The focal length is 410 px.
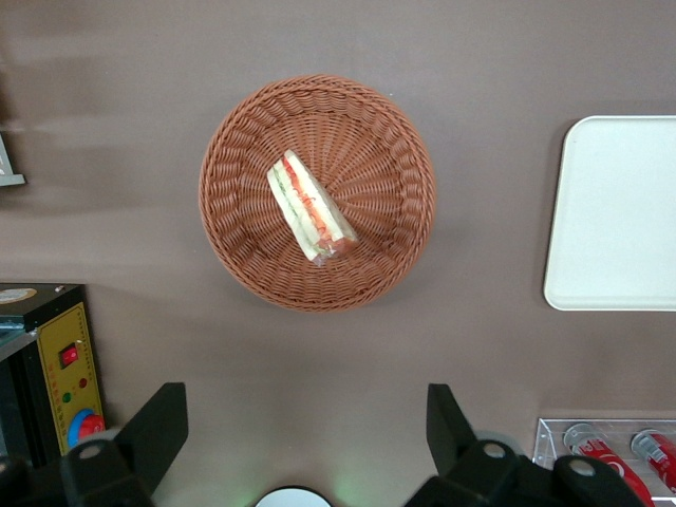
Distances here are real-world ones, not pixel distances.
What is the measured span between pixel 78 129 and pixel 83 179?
0.065 metres

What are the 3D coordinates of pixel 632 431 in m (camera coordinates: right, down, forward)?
(0.461, 0.273, 0.645)

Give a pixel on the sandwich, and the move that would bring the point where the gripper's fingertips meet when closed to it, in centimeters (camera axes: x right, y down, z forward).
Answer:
(307,207), offset (-2.5, -11.1, 30.4)

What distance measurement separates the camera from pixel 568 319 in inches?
23.62

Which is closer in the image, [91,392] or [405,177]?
[405,177]

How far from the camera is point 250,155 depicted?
0.535 m

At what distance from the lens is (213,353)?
2.068 ft

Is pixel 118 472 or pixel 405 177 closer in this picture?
pixel 118 472

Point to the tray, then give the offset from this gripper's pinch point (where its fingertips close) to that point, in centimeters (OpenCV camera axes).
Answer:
[613,211], offset (38.3, -11.7, 39.0)

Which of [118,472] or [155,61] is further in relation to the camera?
[155,61]

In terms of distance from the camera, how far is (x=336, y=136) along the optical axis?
525mm

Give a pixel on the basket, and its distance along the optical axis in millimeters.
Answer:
(238,243), 550 millimeters

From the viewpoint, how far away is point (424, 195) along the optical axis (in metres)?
0.496

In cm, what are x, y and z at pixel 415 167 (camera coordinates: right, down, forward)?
(9.1, -11.1, 49.6)

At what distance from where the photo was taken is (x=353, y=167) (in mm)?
527

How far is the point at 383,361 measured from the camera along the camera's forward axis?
0.627 metres

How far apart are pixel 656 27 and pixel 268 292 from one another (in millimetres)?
578

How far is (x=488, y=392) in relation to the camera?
63.7 cm

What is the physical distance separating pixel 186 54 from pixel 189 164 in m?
0.136

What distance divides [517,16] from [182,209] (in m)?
0.496
